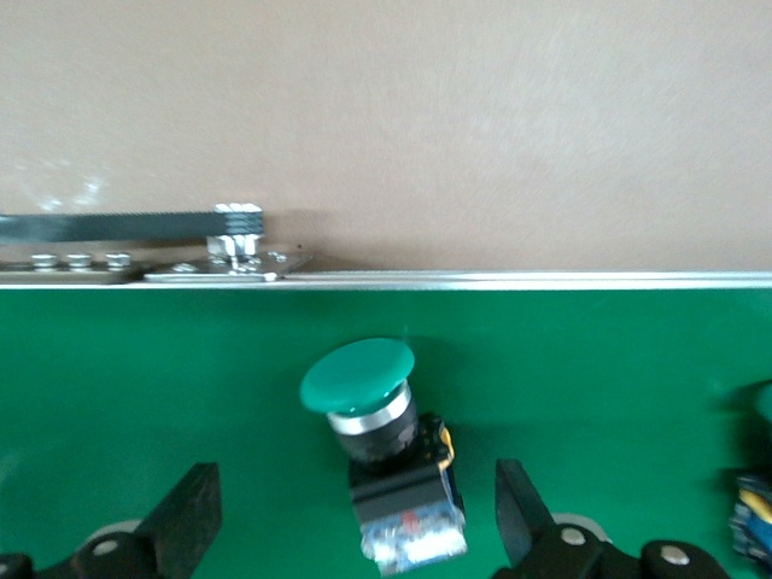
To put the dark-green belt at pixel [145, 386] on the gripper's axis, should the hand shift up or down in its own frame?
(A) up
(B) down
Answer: (A) up
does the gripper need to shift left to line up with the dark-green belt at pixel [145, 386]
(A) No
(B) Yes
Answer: (B) Yes
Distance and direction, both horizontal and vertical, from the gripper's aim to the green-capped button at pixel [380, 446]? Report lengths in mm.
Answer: 7 mm right, 14 mm up
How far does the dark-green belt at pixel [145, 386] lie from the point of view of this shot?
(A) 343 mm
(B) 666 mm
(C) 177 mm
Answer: (C) 177 mm
